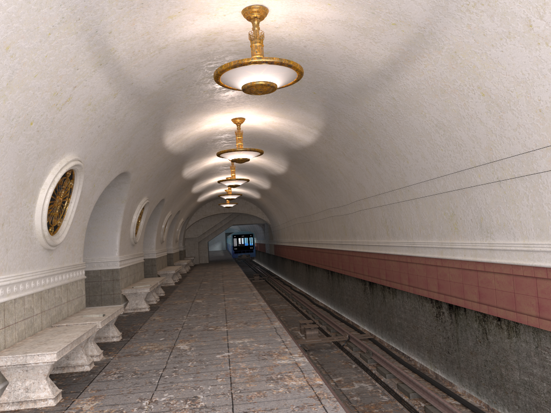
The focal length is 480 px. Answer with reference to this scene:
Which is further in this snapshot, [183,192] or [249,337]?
[183,192]

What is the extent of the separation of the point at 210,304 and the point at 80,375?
18.2ft

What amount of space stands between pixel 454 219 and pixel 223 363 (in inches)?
150

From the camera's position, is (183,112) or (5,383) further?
(183,112)

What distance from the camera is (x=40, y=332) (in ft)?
18.4

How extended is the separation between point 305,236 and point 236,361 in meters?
13.2

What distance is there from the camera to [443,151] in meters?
6.51

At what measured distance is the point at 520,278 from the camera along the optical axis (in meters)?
5.48

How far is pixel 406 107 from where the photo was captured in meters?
6.55

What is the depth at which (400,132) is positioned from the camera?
23.8 ft

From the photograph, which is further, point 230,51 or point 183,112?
point 183,112

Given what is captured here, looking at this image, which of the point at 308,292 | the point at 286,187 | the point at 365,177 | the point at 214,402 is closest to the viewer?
the point at 214,402

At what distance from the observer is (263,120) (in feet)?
33.6

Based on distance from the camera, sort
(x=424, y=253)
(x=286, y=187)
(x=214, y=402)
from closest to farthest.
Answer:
(x=214, y=402)
(x=424, y=253)
(x=286, y=187)

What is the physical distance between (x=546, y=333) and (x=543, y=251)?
3.08ft

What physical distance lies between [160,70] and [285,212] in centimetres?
1578

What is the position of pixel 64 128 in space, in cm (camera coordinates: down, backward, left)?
(-88, -541, 239)

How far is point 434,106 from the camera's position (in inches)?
237

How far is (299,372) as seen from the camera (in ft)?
16.7

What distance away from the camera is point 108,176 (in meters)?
8.02

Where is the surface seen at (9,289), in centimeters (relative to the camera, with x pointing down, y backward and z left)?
(85, -493, 275)

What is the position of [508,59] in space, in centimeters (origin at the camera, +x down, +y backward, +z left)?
(-138, -446, -218)

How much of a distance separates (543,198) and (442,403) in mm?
2990
